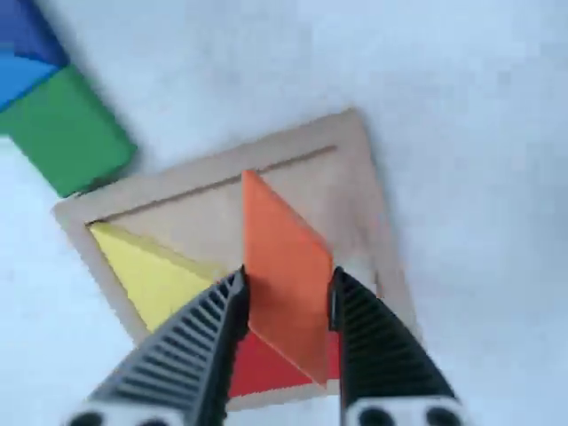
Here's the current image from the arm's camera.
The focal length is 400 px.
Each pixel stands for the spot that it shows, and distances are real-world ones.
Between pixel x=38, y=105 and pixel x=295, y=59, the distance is 0.087 m.
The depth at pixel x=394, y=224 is 0.154 m.
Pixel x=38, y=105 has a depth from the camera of 0.136 m.
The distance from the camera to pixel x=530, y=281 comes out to 0.165 m.
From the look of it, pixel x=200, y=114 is 0.144 m from the camera.
